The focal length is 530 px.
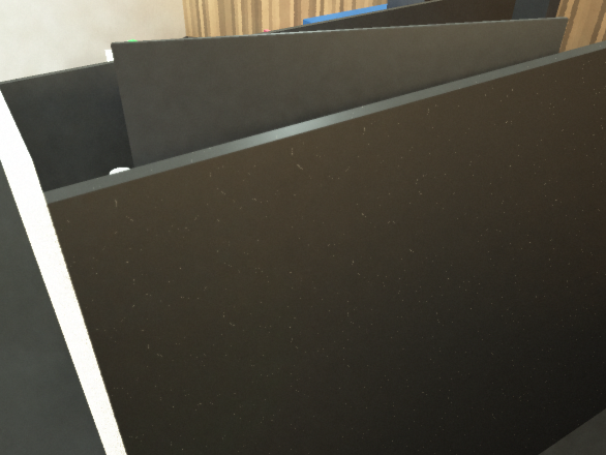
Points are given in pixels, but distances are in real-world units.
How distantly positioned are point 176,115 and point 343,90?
0.780 feet

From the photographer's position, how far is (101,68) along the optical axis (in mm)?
1439

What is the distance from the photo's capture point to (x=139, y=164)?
30.52 inches

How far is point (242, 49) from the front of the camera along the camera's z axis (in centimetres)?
70.5

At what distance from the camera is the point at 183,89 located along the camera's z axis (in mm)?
722

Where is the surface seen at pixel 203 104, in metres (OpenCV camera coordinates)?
(-0.140, -0.171, 0.739)

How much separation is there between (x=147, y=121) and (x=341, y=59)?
0.28m

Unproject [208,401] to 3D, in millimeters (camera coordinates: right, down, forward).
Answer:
(-115, 212, 635)

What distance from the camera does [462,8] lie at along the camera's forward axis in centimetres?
207.9

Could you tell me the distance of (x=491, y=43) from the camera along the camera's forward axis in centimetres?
75.6

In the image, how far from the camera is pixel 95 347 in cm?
50.0

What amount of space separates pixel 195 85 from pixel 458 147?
1.153 feet

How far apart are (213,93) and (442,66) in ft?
1.05

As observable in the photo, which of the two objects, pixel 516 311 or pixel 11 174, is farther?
pixel 516 311

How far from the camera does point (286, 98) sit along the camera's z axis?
753mm

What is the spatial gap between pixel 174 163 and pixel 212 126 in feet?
1.03

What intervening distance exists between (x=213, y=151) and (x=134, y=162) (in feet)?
1.11

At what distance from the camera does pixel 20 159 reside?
383 millimetres

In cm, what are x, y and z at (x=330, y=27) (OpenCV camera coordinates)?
(8.7, -66.0, 179.0)
